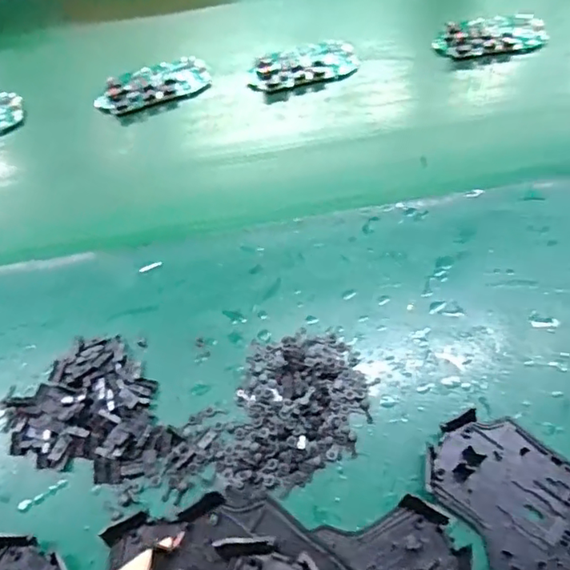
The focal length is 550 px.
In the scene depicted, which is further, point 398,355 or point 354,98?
point 354,98

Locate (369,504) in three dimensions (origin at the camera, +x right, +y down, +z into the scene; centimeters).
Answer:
(4.9, 12.7, 31.7)

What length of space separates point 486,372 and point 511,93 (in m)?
0.263

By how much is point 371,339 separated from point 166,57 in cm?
34.3

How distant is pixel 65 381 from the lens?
1.147 feet

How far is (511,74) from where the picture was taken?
0.485 meters

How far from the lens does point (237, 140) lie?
0.456 m

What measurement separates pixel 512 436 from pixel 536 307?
0.305 ft

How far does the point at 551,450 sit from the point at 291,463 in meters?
0.153

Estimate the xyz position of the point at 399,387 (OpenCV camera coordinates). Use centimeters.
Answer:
(7.2, 6.4, 34.6)

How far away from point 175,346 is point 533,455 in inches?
9.02

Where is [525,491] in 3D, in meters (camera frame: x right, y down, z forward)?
(0.137, 0.117, 0.313)

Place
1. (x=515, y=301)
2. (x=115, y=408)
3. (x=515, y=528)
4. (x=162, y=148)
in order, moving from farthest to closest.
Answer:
1. (x=162, y=148)
2. (x=515, y=301)
3. (x=115, y=408)
4. (x=515, y=528)

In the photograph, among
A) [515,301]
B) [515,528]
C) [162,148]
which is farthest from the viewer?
[162,148]

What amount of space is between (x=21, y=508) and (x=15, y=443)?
0.038 metres

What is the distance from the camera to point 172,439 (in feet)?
1.083

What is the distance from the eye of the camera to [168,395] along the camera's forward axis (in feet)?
1.135

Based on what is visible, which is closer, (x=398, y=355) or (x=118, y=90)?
(x=398, y=355)

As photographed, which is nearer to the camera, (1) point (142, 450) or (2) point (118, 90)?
(1) point (142, 450)

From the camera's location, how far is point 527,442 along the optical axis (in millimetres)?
325

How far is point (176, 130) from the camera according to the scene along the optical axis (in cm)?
46.9

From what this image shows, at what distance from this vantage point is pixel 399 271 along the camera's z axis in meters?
0.385

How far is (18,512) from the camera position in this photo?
1.045 ft
